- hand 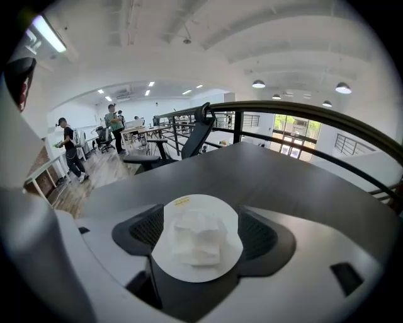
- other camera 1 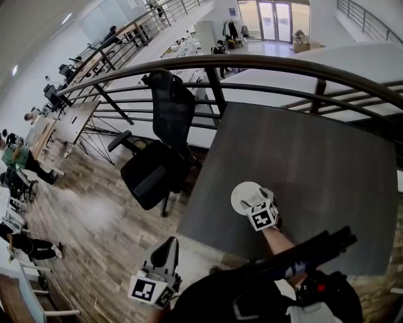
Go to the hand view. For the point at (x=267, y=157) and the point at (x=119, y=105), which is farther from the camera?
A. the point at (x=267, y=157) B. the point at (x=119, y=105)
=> B. the point at (x=119, y=105)
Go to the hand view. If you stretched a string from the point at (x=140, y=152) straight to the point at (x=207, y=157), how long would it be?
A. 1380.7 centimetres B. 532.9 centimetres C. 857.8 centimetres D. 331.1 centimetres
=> D. 331.1 centimetres
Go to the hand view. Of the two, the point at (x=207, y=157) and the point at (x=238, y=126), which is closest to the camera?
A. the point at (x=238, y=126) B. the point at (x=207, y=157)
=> B. the point at (x=207, y=157)
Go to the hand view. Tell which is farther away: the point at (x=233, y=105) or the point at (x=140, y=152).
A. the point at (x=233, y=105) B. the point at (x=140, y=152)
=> B. the point at (x=140, y=152)
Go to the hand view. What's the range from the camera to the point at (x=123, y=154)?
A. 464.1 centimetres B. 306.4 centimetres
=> B. 306.4 centimetres
